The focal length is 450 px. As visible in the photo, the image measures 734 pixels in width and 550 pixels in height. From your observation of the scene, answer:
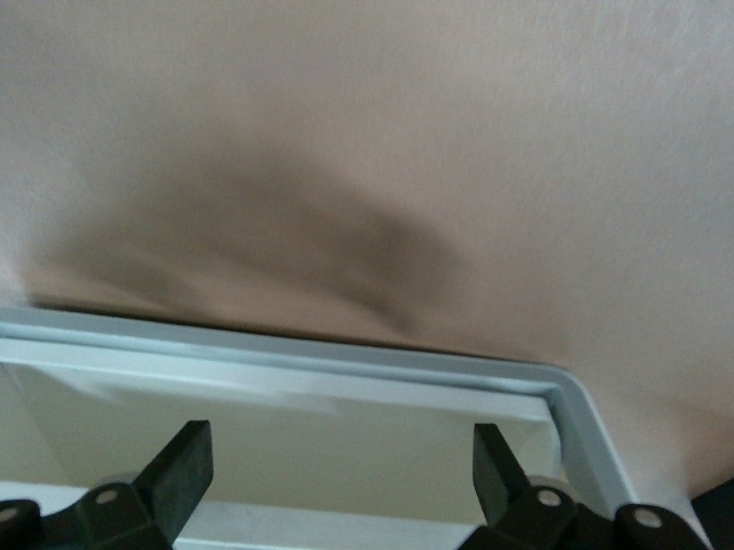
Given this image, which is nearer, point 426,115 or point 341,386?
point 426,115

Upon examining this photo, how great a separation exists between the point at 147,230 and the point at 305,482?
16.4 cm

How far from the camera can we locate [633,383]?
217mm

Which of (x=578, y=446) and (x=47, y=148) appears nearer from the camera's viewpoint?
(x=47, y=148)

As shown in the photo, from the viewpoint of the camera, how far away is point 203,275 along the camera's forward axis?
0.635 feet

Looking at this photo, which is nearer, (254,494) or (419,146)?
(419,146)

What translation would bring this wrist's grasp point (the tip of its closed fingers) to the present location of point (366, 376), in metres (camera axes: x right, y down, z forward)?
(0.008, -0.019, 0.035)

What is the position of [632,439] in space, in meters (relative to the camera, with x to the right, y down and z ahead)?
(0.144, 0.088, 0.243)

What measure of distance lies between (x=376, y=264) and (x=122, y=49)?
0.374 feet

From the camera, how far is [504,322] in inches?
7.82

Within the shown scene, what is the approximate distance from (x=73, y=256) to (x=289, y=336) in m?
0.100

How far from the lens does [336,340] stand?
213 millimetres

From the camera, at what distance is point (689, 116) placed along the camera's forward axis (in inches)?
5.50

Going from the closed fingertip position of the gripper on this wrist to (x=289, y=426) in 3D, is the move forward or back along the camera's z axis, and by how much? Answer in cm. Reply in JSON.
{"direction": "forward", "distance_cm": 5.1}

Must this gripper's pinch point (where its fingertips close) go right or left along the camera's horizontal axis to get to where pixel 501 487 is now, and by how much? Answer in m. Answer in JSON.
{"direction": "right", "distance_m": 0.045}

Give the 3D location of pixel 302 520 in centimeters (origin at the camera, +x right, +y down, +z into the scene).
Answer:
(-2.9, 10.2, 18.6)

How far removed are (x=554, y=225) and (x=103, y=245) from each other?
0.603 feet

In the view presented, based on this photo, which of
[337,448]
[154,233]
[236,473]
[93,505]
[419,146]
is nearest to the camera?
[93,505]

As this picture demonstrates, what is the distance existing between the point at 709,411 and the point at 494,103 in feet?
0.659

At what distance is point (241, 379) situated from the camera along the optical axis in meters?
0.192

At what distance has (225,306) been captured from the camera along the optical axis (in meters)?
0.204

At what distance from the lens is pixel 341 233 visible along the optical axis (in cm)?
17.6

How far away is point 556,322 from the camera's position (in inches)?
7.73

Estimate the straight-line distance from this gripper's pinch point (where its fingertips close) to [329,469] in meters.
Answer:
0.088

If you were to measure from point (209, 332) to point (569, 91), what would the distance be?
0.559 ft

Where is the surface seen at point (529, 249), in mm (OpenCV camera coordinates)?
(62, -12, 174)

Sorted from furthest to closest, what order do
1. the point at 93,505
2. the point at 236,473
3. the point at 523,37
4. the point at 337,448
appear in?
the point at 236,473 > the point at 337,448 > the point at 523,37 > the point at 93,505
